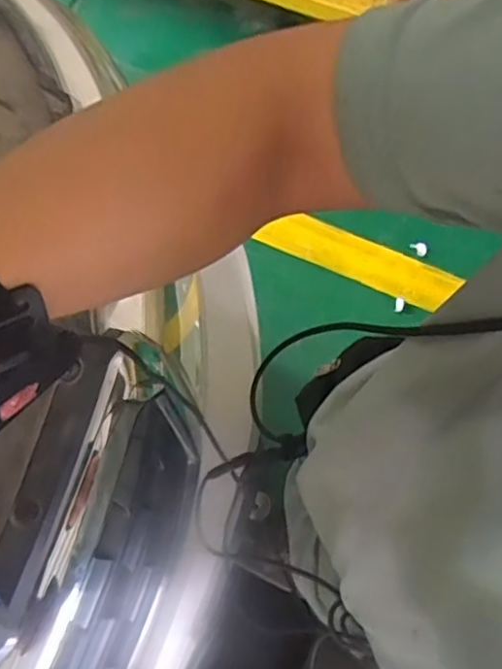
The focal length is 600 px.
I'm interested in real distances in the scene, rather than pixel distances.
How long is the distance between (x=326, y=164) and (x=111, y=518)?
0.363 m

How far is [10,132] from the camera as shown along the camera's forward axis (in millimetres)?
620

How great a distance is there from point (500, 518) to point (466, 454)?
55 millimetres

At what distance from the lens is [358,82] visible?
258 millimetres

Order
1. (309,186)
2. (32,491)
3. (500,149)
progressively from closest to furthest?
(500,149) → (309,186) → (32,491)

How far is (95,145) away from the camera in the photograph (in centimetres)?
26.2

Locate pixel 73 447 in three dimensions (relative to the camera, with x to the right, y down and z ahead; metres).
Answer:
(-0.156, 0.101, 0.517)

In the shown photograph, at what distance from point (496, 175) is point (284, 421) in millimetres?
663

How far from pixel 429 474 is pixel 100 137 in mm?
254

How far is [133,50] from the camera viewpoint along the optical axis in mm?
1911

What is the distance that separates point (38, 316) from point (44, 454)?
0.272 m

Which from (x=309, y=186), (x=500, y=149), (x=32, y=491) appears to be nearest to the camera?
(x=500, y=149)

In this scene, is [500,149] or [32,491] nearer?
[500,149]

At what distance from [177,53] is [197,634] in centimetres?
172.6

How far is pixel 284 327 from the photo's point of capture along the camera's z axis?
87.8cm

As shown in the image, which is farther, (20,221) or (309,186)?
(309,186)

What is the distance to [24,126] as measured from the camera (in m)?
0.616

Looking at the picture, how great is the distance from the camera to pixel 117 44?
1893 millimetres

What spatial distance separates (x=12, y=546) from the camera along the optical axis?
45.4 centimetres

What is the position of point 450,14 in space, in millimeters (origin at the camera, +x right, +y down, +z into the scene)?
(74, -116, 244)

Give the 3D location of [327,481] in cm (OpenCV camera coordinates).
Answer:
(6.5, 12.6, 49.7)

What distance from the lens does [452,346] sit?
34.0 cm

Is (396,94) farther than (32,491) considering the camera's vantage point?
No
